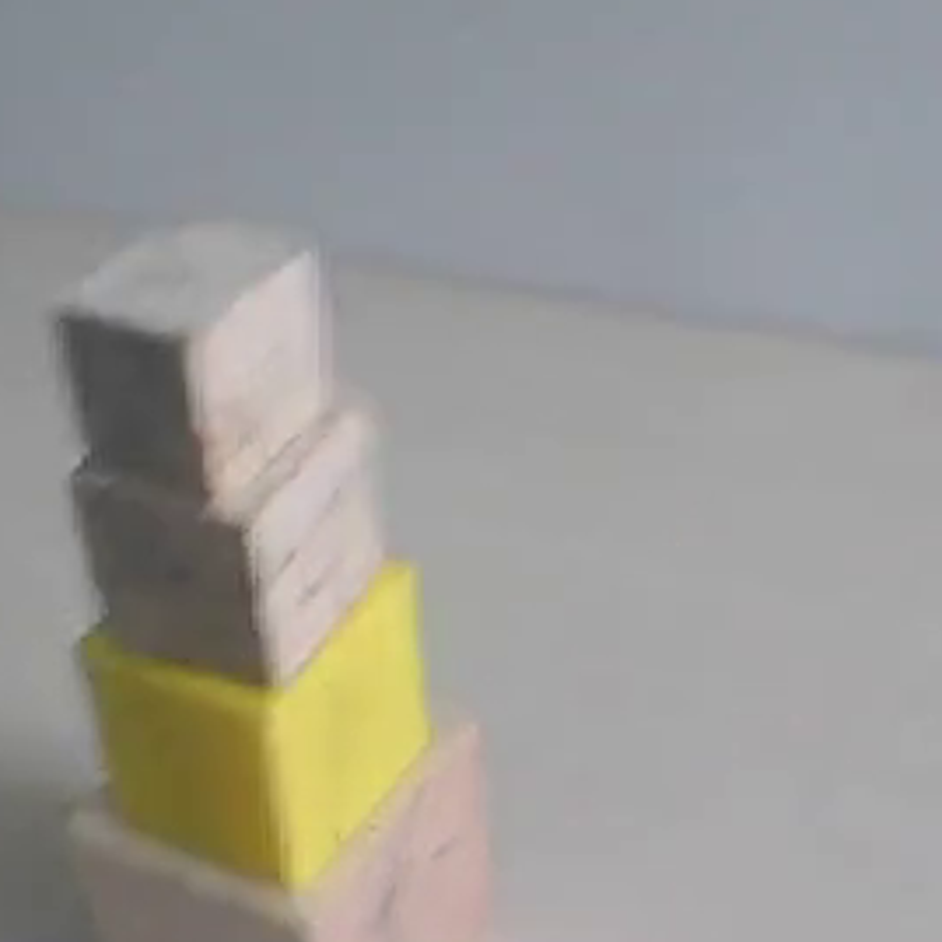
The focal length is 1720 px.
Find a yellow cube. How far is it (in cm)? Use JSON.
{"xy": [250, 779], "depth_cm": 40.4}
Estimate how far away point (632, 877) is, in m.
0.52
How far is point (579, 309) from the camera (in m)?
0.77
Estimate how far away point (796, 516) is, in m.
0.64
